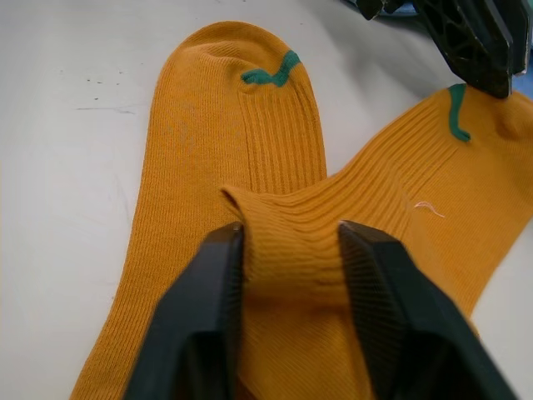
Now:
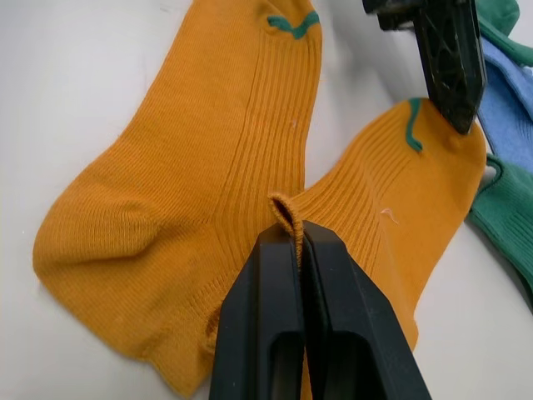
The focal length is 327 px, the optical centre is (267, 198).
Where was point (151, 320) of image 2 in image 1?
out of view
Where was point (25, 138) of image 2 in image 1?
[2, 348]
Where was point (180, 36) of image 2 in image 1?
[151, 139]
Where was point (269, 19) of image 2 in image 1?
[243, 77]
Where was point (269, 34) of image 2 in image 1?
[249, 94]
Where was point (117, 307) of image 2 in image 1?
out of view
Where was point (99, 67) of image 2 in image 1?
[70, 215]
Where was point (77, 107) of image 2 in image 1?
[56, 279]
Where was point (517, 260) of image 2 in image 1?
out of view
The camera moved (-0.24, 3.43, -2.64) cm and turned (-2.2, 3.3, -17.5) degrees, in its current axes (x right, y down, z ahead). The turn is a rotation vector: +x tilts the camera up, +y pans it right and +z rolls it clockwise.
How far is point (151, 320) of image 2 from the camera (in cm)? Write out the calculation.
Same point in image 1: out of view, so can't triangulate
Estimated depth ≈ 10.1 cm
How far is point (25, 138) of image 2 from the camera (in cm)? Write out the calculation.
Same point in image 1: (2, 348)
Lens distortion: small
Without the rotation = (2, 348) rotated by (2.2, -3.3, 17.5) degrees = (-60, 248)
Disparity in y = 248 - 138 = 110 px
Pixels from centre = 248 - 198 = 50 px
Depth = (focal length · move down - pixels from centre · move ahead) / disparity = (327 · 3.43 - 50 · (-2.64)) / 110 = (1121.61 - (-132)) / 110 = 1253.61 / 110 = 11.4 cm
